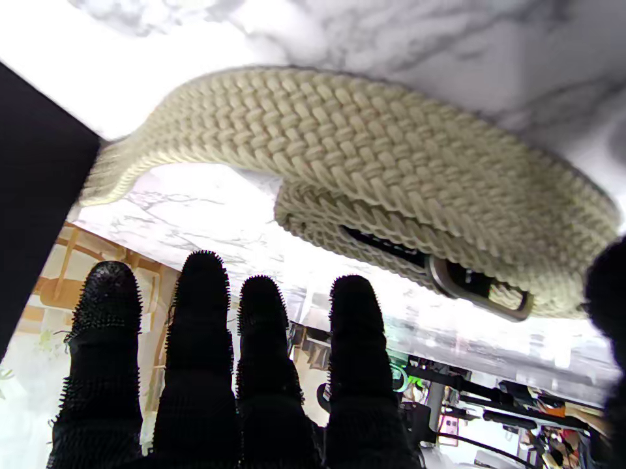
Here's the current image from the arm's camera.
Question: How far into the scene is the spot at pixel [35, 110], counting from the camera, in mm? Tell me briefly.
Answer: Seen from the camera, the spot at pixel [35, 110] lies at a depth of 137 mm.

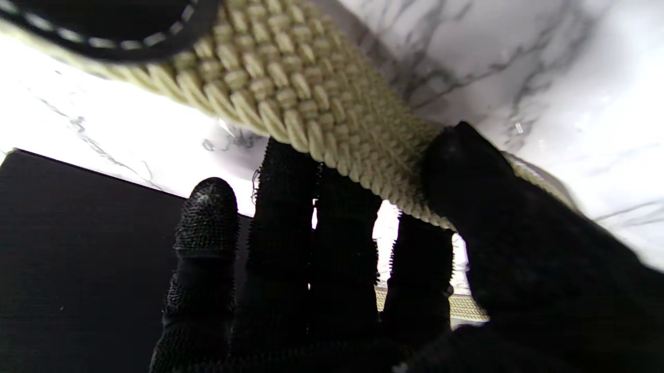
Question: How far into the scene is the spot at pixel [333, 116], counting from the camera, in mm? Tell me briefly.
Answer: Seen from the camera, the spot at pixel [333, 116] lies at a depth of 74 mm.

